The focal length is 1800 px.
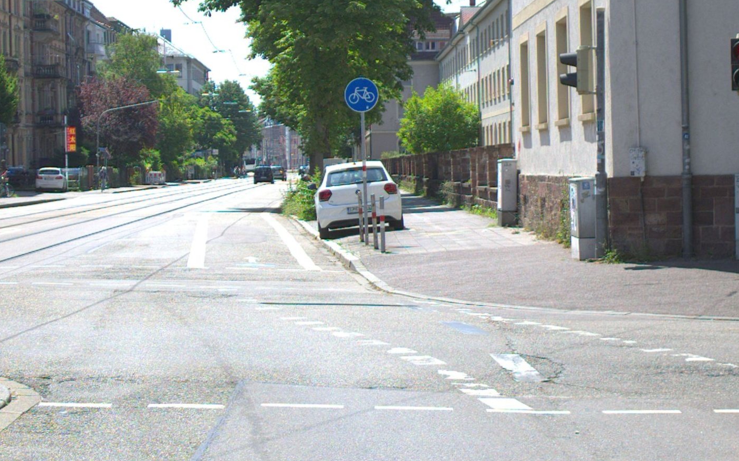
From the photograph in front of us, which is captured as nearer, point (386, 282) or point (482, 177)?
point (386, 282)

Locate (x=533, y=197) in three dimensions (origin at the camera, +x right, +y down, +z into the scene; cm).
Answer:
(314, -63, 3462)

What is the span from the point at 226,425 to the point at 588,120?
681 inches

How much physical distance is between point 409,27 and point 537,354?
39.4 metres

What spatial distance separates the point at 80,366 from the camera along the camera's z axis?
13214mm

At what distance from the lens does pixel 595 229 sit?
23896 mm

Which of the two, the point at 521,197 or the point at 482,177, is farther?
the point at 482,177

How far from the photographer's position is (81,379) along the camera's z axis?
40.6 feet

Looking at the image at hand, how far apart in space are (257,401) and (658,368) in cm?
344

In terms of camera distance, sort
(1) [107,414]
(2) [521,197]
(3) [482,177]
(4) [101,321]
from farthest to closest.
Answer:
1. (3) [482,177]
2. (2) [521,197]
3. (4) [101,321]
4. (1) [107,414]

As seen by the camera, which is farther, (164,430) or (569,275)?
(569,275)

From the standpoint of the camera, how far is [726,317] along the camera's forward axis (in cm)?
1814

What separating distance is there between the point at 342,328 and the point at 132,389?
4.63 meters

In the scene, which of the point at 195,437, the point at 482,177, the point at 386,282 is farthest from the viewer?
the point at 482,177

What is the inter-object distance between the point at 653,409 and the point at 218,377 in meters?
3.04

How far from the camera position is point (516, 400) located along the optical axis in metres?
12.0

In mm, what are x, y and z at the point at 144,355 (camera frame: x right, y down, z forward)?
(-1778, 979, 14168)

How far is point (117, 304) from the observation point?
19.3 meters

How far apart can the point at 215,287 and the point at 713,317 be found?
671cm

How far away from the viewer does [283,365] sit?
1357cm

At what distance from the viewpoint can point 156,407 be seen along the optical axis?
443 inches

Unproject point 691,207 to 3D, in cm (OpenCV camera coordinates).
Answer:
(411, -29, 2309)

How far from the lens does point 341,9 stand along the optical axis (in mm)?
50828
